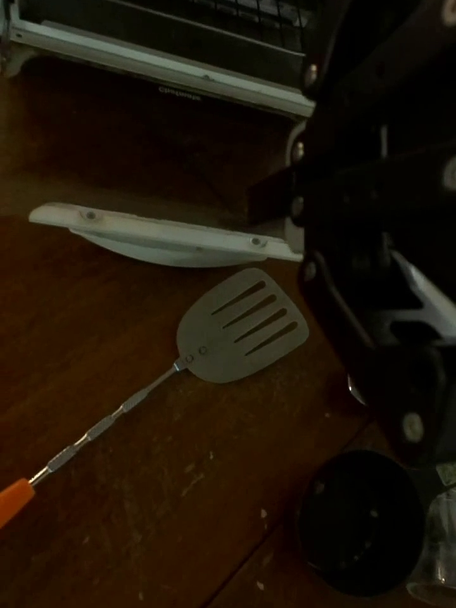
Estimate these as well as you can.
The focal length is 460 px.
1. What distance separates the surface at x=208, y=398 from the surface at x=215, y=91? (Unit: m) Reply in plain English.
Just about 0.265 m.
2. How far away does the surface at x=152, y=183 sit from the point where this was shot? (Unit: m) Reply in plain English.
Looks like 0.378 m.
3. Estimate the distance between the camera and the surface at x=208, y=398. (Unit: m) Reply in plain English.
I'd estimate 0.325 m.
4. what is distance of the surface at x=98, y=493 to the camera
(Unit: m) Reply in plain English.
Its depth is about 0.279 m.
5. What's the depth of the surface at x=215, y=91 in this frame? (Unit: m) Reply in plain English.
Roughly 0.405 m from the viewpoint.
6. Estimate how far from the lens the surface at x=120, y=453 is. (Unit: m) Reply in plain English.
Its depth is about 0.292 m.
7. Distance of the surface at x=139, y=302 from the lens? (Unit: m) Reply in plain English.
Looks like 0.335 m.
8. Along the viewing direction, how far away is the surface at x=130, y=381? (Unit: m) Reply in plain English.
The surface at x=130, y=381 sits about 0.312 m away.
